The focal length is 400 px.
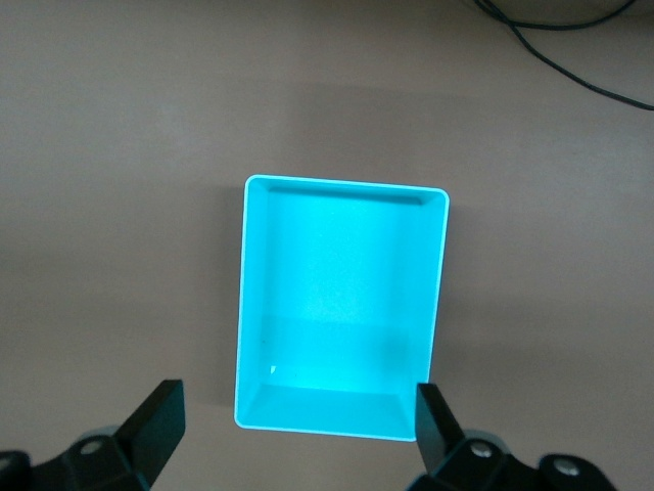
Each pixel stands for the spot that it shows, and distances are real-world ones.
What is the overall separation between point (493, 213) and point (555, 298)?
15.8 cm

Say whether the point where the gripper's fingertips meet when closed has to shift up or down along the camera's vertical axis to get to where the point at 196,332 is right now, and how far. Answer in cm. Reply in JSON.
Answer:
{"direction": "down", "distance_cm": 7.0}

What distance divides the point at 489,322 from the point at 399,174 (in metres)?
0.26

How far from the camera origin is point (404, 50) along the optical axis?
544mm

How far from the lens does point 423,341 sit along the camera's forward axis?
51.1cm

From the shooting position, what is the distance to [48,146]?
0.57 m

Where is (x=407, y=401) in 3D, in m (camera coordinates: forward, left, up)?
(0.564, -0.111, -0.221)

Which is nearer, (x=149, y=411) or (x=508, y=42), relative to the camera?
(x=149, y=411)

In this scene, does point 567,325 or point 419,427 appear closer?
point 419,427

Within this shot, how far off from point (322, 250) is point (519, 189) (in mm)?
295

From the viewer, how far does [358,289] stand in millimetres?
584

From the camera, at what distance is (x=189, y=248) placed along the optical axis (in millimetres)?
584

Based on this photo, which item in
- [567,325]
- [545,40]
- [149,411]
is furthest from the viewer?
[567,325]

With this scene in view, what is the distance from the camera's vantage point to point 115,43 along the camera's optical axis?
55.2 cm

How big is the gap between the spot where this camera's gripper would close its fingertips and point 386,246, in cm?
42.7

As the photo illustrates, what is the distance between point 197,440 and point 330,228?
0.39 m

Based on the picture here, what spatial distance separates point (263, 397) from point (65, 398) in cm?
32.4

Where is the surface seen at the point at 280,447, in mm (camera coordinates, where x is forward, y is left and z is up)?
(617, 77, -314)

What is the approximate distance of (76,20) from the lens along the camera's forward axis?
0.55 m

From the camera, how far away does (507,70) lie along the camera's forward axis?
0.54m

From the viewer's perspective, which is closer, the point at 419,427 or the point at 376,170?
the point at 419,427

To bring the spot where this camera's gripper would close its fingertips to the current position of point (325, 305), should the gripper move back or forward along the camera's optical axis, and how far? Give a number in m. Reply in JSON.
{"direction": "forward", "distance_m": 0.423}

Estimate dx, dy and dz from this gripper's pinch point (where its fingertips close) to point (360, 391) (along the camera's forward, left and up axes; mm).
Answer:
(437, -57, -160)

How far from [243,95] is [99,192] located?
25.6cm

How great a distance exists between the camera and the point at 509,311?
582 millimetres

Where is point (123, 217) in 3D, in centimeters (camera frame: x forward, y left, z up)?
(58.1, 30.5, 4.4)

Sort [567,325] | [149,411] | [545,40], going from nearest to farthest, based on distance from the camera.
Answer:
[149,411], [545,40], [567,325]
